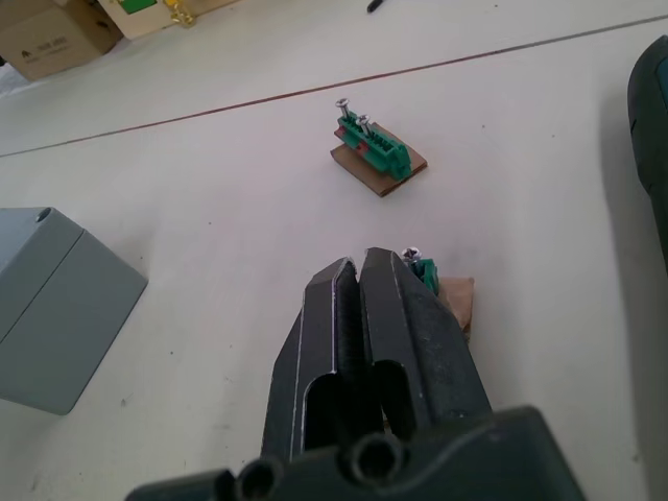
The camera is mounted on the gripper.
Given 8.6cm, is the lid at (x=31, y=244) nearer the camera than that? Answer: no
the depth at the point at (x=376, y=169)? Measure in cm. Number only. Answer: 18.1
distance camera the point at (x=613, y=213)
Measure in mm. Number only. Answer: 143
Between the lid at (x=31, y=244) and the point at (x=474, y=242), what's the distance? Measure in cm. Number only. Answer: 16.4
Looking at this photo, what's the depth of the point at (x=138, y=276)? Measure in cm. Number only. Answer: 18.8
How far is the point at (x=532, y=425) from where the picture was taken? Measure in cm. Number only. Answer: 4.5
